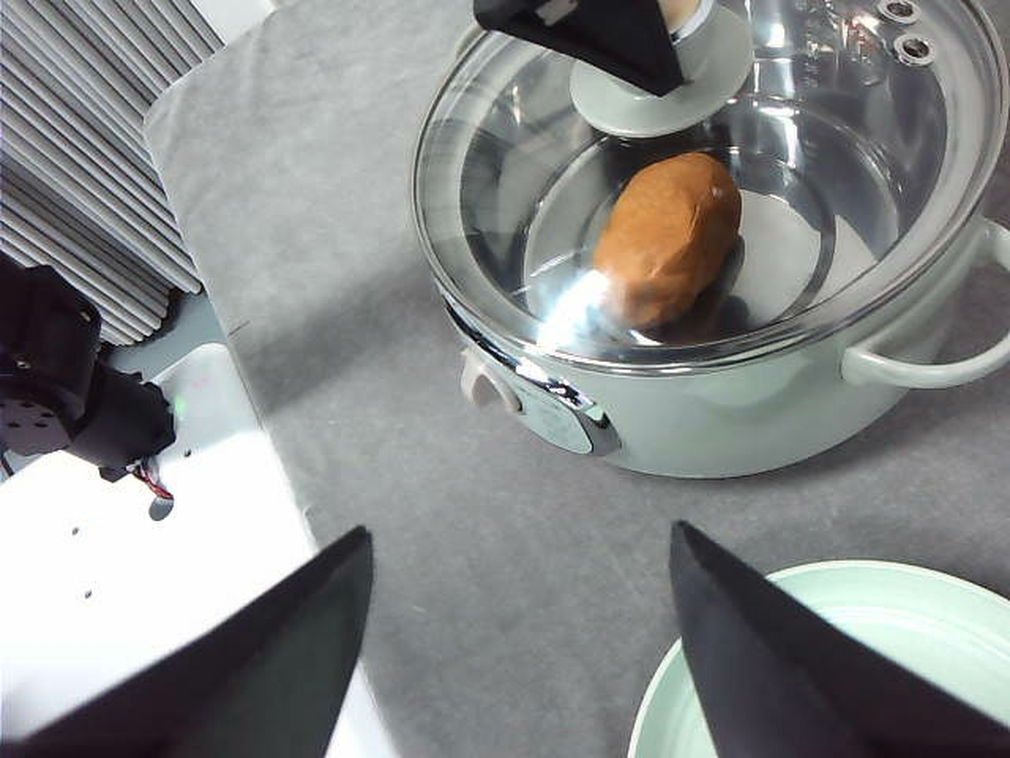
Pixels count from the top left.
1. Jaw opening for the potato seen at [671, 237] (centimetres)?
about 6.5 centimetres
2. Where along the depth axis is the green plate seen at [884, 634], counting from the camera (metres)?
about 0.312 metres
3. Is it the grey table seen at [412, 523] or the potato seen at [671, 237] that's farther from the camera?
the grey table
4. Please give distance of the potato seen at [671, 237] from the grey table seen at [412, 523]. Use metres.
about 0.217 metres
